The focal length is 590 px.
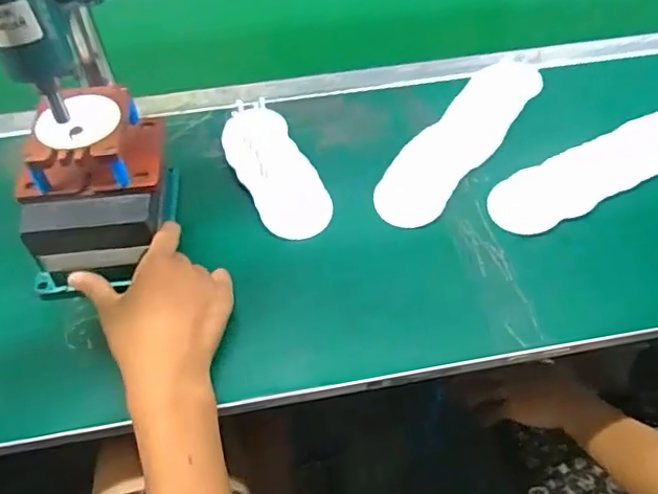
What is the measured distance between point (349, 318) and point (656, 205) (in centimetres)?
30.1

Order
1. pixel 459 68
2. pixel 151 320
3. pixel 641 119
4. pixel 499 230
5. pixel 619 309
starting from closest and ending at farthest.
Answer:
1. pixel 151 320
2. pixel 619 309
3. pixel 499 230
4. pixel 641 119
5. pixel 459 68

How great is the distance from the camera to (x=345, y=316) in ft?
1.56

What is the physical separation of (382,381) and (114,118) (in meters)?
0.29

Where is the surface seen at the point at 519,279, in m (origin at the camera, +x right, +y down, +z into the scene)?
(0.159, 0.028, 0.493)

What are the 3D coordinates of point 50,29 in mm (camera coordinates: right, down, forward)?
(-171, -133, 362)

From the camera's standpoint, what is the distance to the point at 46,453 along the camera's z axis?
634mm

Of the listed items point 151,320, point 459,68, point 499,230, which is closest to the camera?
point 151,320

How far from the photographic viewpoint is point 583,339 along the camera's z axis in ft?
1.48

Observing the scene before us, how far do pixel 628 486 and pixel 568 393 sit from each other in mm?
162

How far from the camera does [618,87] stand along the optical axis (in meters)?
0.64

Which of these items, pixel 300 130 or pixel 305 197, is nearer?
pixel 305 197

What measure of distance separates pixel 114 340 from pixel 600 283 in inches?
15.10

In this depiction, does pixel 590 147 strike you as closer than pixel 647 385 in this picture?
Yes

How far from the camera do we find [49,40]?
36.8cm

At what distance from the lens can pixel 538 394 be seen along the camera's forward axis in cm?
68.7

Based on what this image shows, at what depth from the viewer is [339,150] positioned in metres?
0.61

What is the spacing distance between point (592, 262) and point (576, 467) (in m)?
0.25

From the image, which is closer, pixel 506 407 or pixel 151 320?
pixel 151 320

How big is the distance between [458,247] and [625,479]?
10.04 inches

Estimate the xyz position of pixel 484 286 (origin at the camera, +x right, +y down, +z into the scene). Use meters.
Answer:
(0.128, 0.032, 0.486)

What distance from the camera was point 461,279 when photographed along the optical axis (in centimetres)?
49.0

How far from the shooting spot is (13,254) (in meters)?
0.51
